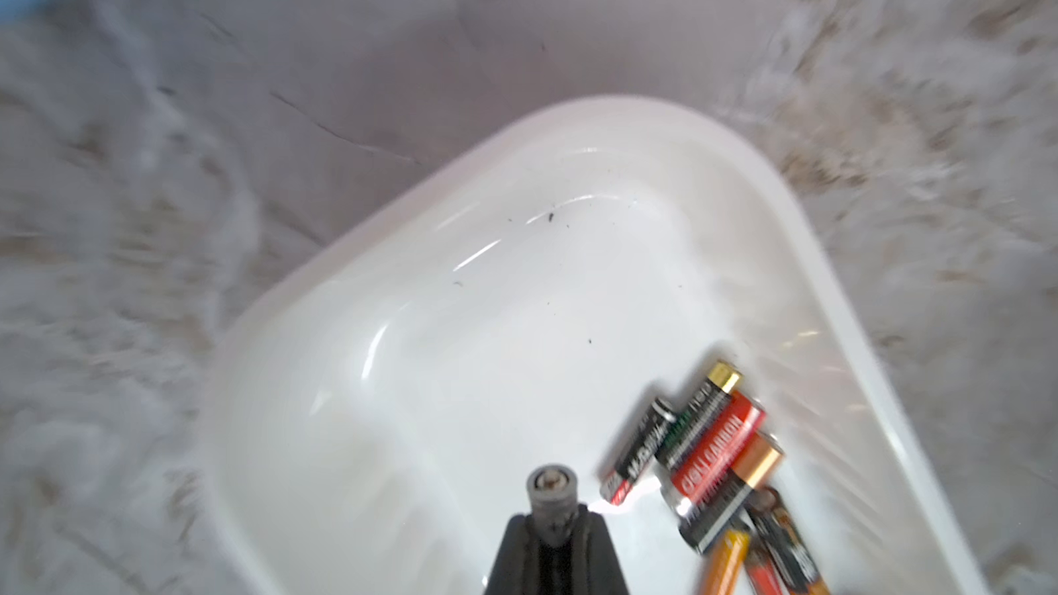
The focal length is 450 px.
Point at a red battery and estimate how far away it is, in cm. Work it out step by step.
Location: (743, 415)
Opposite edges: (674, 508), (751, 402)
Span in the image = √((751 - 674)² + (508 - 402)²) = 131 px
Actual span ≈ 4.9 cm
Depth = focal length · actual span / span in the image = 450 · 4.9 / 131 = 16.8 cm
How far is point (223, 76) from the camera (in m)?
0.16
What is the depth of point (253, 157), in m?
0.17
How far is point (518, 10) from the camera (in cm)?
15.7
